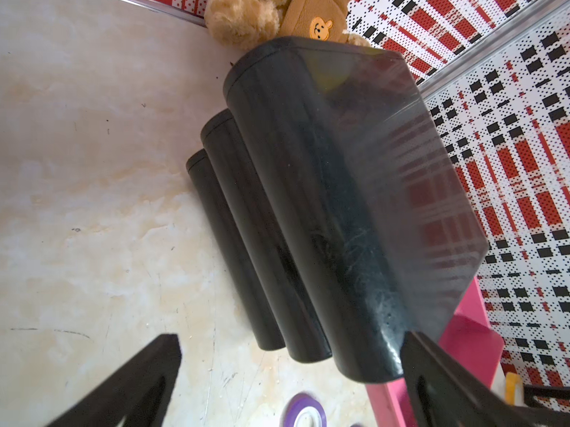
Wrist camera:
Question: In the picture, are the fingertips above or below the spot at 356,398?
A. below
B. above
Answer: B.

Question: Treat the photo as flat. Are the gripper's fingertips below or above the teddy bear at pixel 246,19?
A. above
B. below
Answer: B.

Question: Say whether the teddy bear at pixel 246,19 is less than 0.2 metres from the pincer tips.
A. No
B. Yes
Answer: A.

